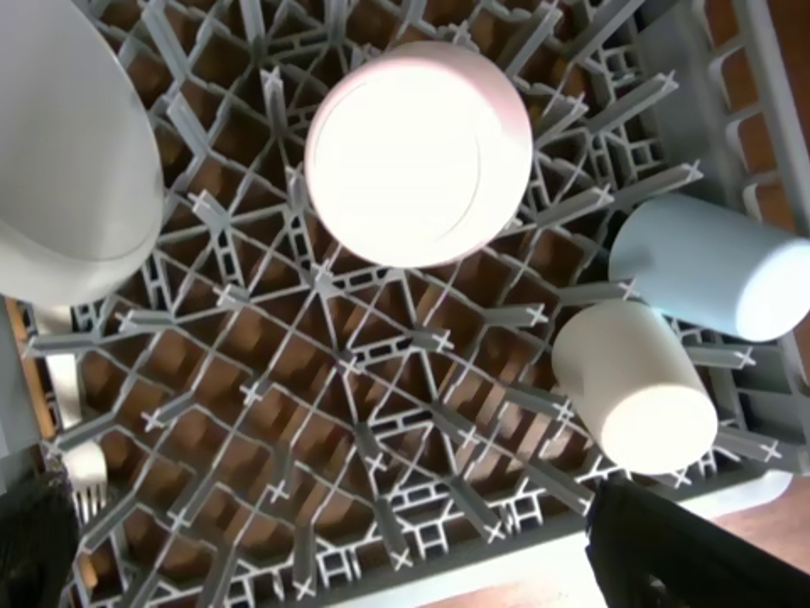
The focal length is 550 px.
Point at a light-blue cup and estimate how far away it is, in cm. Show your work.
Pixel: (721, 267)
Endpoints: (698, 325), (735, 211)
Apparent span = sqrt((735 - 698)^2 + (325 - 211)^2) = 120 px
Actual span ≈ 6.8 cm
Distance from the camera = focal length * actual span / apparent span = 550 * 6.8 / 120 = 31.2 cm
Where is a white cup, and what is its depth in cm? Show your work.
Pixel: (637, 389)
Endpoints: (580, 313), (690, 463)
Apparent span = sqrt((690 - 580)^2 + (463 - 313)^2) = 186 px
Actual span ≈ 10.0 cm
Distance from the camera = focal length * actual span / apparent span = 550 * 10.0 / 186 = 29.6 cm
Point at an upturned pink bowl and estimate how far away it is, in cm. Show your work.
Pixel: (419, 152)
Endpoints: (316, 213), (523, 102)
Apparent span = sqrt((523 - 316)^2 + (213 - 102)^2) = 235 px
Actual span ≈ 11.2 cm
Distance from the camera = focal length * actual span / apparent span = 550 * 11.2 / 235 = 26.2 cm
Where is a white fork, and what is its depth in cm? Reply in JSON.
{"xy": [85, 463], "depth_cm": 34.4}
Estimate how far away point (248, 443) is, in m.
0.376
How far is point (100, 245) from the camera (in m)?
0.271
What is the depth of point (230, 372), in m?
0.375
